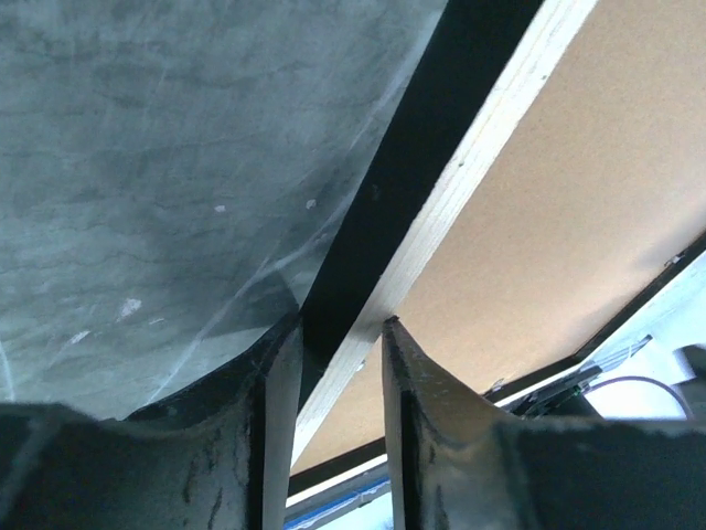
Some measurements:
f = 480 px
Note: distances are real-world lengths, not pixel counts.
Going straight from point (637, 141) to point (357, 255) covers 120 mm.
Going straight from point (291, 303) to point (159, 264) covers 48 mm.
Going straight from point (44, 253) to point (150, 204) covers 21 mm.
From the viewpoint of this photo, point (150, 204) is 95 mm away.
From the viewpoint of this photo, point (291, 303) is 146 mm away.
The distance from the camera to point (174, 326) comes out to 126 mm.
